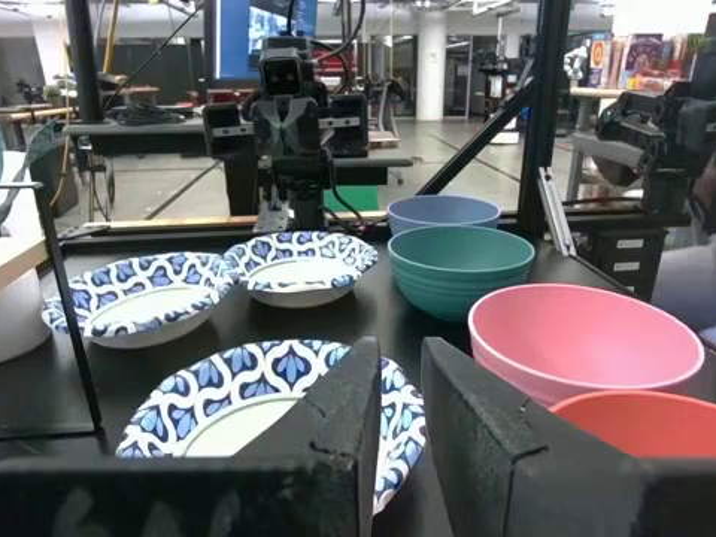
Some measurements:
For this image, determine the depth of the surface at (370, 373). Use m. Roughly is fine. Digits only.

0.08

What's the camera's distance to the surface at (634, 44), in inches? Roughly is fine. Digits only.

119

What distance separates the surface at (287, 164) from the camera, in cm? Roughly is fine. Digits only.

70

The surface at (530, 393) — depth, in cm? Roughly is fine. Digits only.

30

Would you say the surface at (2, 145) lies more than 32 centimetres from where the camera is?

Yes

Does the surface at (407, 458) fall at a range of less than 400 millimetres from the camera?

Yes

